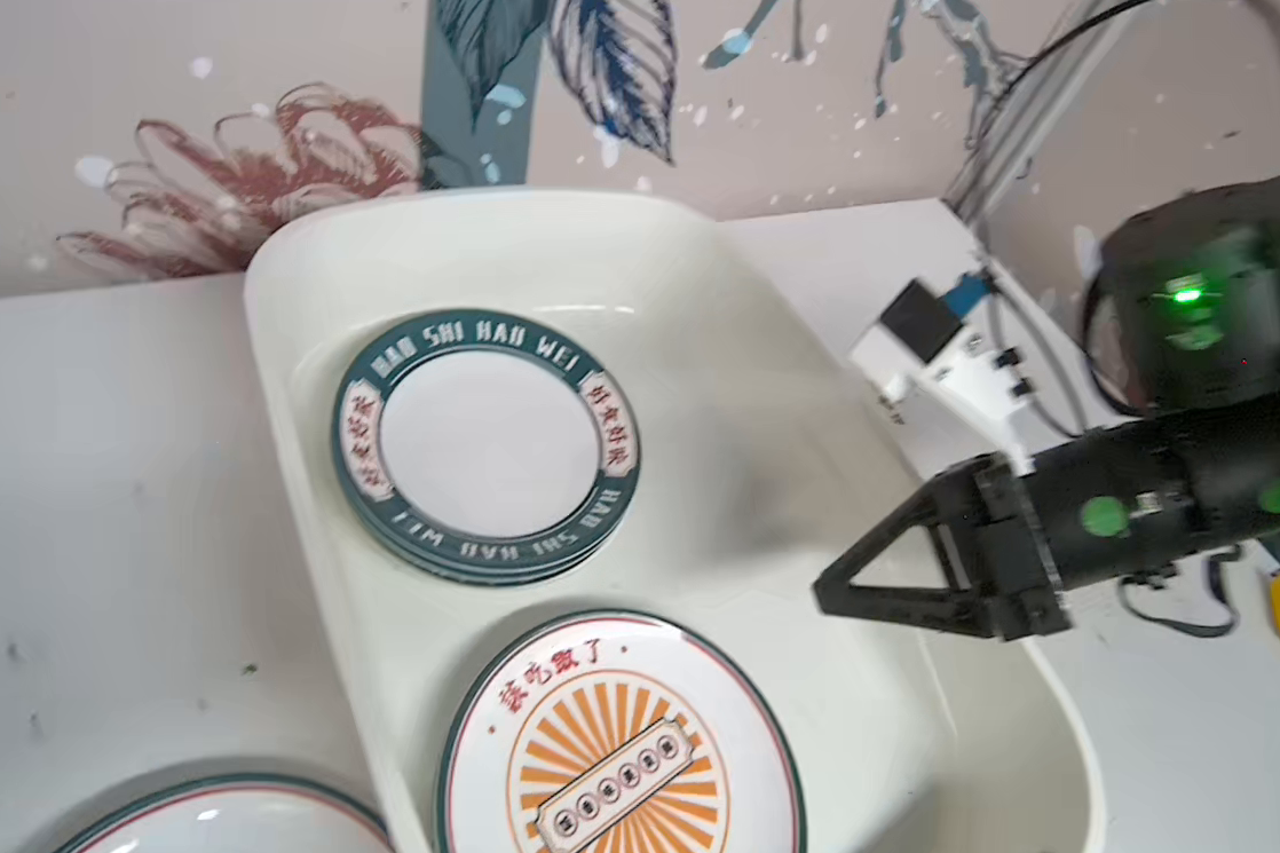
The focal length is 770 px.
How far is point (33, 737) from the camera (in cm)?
33.1
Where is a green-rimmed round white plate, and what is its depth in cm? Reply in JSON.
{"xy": [486, 443], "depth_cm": 46.7}
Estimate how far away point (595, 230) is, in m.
0.539
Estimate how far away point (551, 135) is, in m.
0.583
